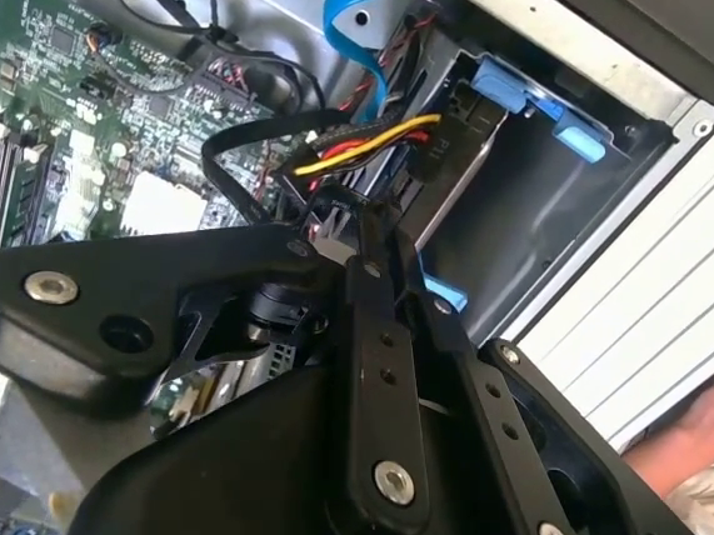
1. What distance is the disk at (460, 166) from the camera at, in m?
0.167
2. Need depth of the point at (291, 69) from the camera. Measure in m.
0.276
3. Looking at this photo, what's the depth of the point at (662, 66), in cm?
13.1
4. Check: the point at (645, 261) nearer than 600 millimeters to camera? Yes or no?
Yes.
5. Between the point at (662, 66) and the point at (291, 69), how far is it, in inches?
7.7
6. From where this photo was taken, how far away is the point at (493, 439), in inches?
3.1
